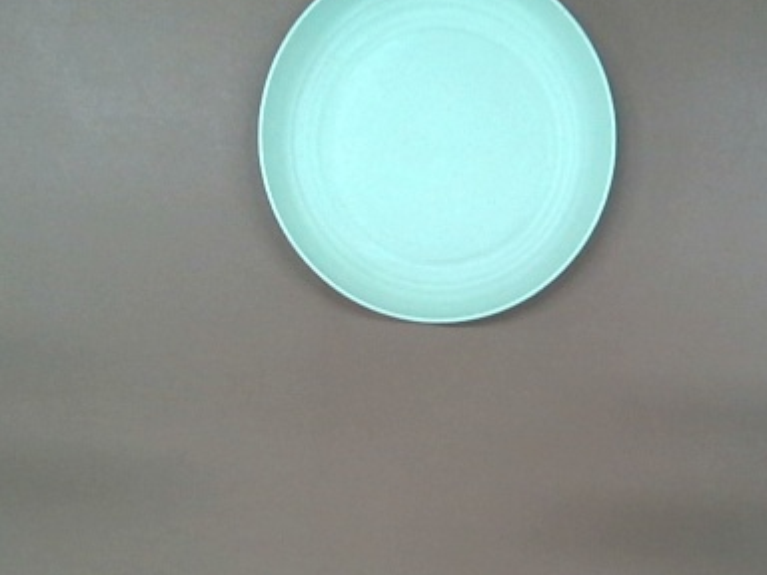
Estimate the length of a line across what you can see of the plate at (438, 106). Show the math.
True span ≈ 22.6 cm
Edges: (258, 137), (614, 137)
Span in the image = 614 - 258 = 356 px
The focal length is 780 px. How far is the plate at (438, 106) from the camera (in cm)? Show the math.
Depth = focal length * true span / span in the image = 780 * 22.6 / 356 = 49.5 cm
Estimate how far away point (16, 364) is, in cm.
54.2
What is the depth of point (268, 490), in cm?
56.1
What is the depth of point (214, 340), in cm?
53.8
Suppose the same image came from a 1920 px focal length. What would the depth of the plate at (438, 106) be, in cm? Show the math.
Depth = focal length * true span / span in the image = 1920 * 22.6 / 356 = 121.9 cm
